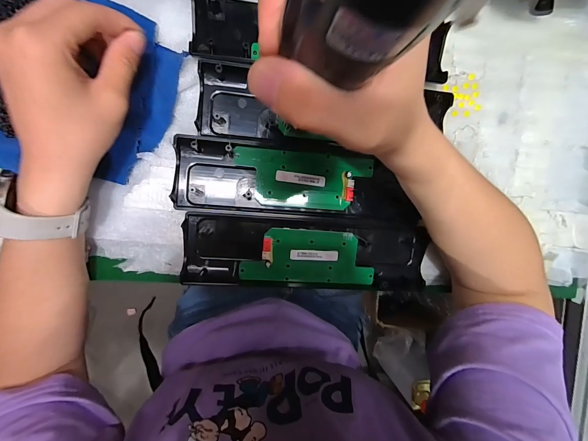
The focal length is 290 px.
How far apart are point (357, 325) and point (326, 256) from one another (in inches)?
11.56

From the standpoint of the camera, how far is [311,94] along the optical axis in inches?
4.10

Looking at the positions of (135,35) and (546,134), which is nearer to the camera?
(135,35)

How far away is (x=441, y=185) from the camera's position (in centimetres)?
18.8

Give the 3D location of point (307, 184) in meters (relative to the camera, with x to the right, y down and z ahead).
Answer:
(0.013, -0.036, 0.286)

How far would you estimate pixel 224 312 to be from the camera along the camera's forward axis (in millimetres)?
448

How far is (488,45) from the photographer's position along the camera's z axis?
309 mm

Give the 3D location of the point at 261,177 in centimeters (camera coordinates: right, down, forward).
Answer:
(-3.2, -4.2, 28.0)

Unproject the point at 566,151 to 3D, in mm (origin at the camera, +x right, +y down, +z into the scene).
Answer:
(312, -79, 332)

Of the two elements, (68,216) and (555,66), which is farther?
(555,66)

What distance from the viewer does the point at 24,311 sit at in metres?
0.24

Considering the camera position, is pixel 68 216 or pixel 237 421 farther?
pixel 237 421

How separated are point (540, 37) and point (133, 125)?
438mm

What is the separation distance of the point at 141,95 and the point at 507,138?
383 mm

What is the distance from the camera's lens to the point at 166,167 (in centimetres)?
27.5

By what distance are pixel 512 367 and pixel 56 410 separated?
0.36 m

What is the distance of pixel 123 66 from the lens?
0.677 ft

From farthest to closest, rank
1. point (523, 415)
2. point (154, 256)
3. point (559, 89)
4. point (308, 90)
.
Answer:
point (559, 89)
point (154, 256)
point (523, 415)
point (308, 90)

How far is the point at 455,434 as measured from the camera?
211 millimetres

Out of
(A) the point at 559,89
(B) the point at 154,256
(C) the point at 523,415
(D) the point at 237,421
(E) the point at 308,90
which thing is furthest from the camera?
(A) the point at 559,89

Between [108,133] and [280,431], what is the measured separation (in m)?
0.27

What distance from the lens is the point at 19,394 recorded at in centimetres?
24.0

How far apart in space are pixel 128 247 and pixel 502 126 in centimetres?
41.6
